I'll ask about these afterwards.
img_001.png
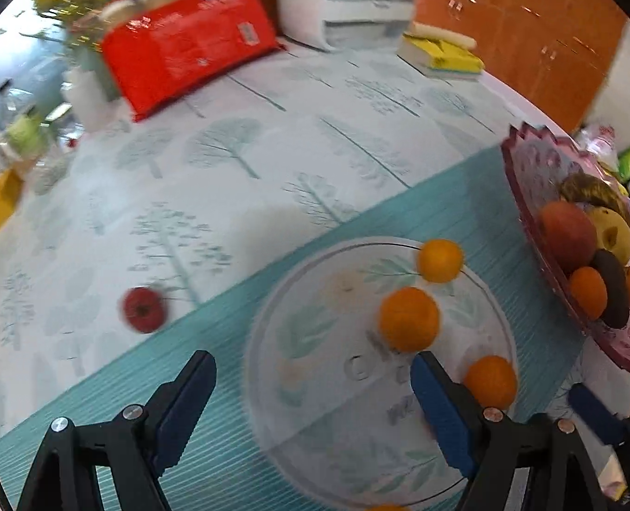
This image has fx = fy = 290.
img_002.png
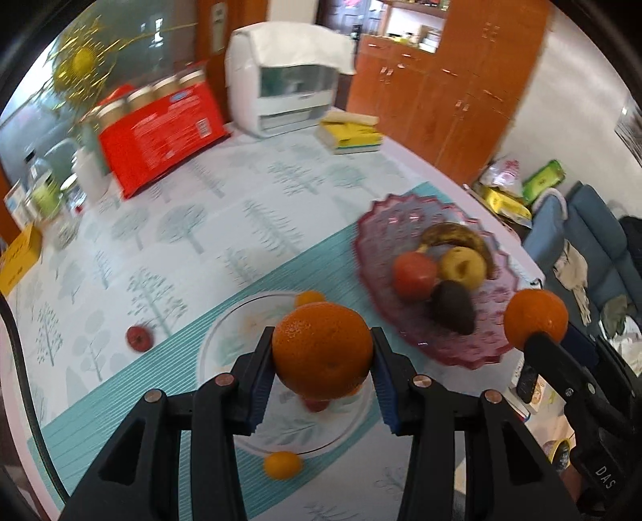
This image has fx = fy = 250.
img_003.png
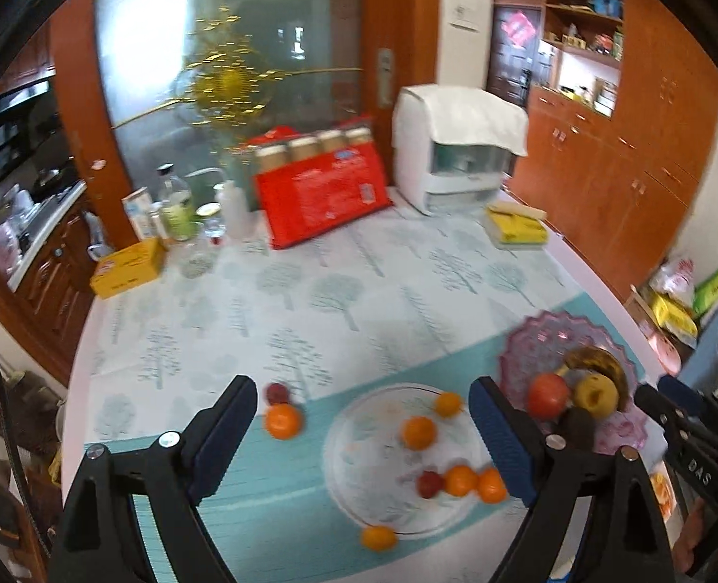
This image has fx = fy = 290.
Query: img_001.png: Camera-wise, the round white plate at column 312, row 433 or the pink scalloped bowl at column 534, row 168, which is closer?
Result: The round white plate
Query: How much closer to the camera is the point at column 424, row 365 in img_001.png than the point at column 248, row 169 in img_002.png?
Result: 348 mm
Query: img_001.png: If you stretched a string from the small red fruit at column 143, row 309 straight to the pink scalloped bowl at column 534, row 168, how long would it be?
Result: 381 mm
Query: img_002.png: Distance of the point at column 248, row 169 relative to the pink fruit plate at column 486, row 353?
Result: 496 mm
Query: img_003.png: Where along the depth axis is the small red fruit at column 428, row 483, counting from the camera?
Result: 262 mm
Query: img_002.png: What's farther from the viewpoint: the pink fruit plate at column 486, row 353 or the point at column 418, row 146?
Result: The point at column 418, row 146
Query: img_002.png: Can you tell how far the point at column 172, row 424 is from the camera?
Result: 60 mm
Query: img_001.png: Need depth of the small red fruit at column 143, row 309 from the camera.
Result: 165 mm
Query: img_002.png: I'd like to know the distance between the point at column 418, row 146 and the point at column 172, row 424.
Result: 2140 mm
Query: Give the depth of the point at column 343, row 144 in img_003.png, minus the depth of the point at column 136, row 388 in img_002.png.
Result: 338 mm
